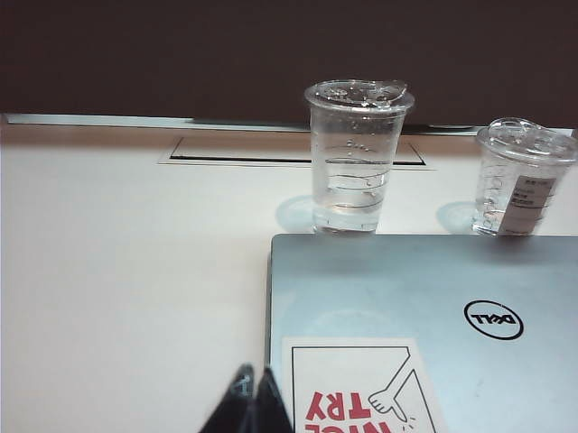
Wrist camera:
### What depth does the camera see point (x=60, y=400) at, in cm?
24.9 cm.

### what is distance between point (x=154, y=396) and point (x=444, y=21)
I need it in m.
0.616 m.

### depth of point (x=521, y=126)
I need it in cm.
40.0 cm.

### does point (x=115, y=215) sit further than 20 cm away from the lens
Yes.

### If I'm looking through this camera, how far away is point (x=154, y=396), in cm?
25.4 cm.

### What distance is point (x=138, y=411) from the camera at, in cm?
24.5 cm.

